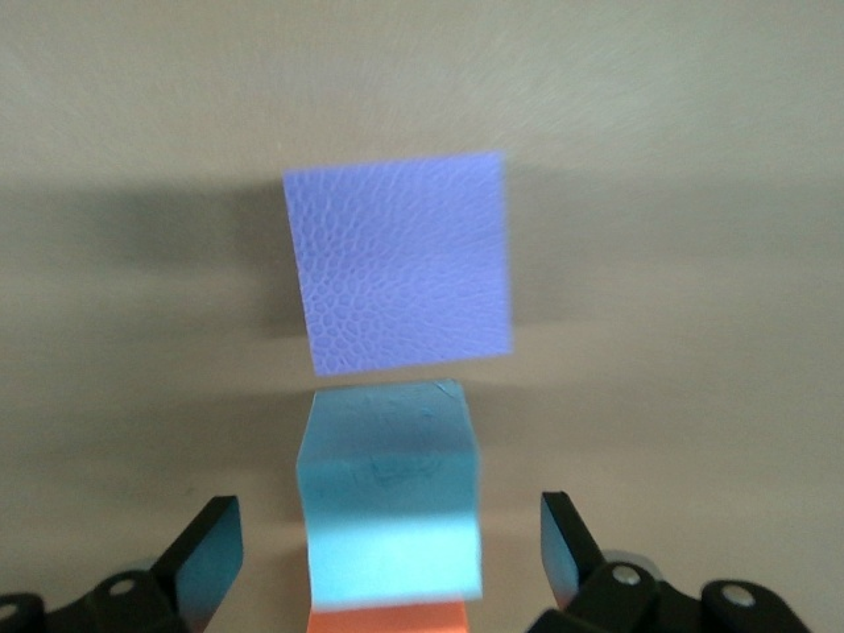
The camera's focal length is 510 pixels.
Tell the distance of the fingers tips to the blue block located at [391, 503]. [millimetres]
11 millimetres
